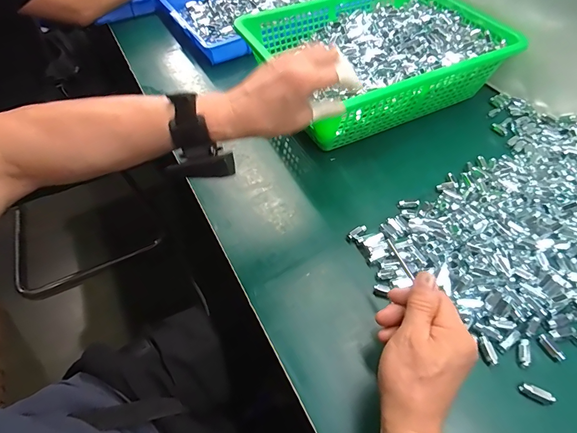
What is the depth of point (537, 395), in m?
0.343
